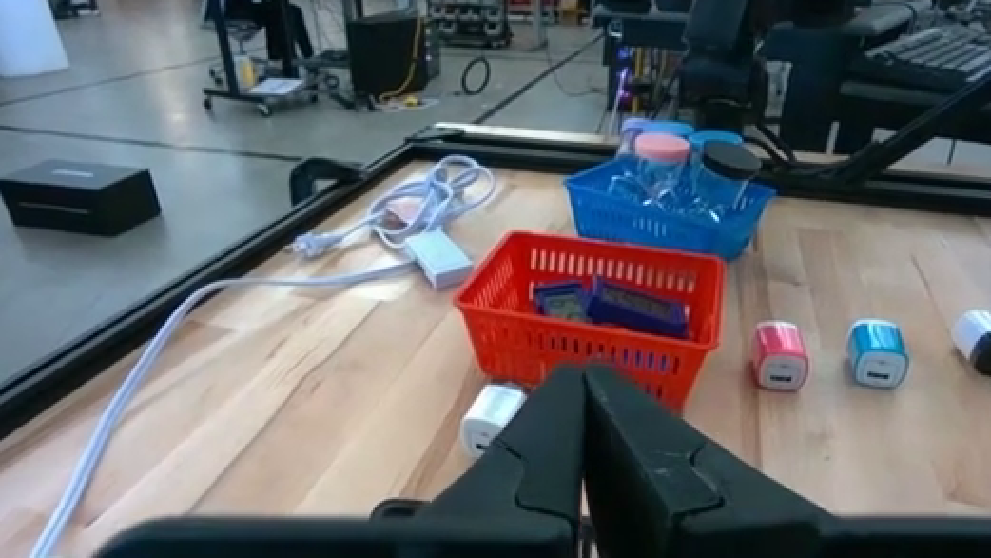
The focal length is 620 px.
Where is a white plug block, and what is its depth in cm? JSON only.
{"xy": [497, 404], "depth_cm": 32.5}
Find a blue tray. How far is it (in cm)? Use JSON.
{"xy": [611, 218], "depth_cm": 52.0}
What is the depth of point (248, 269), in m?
0.514
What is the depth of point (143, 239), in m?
2.640
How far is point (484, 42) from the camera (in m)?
5.604
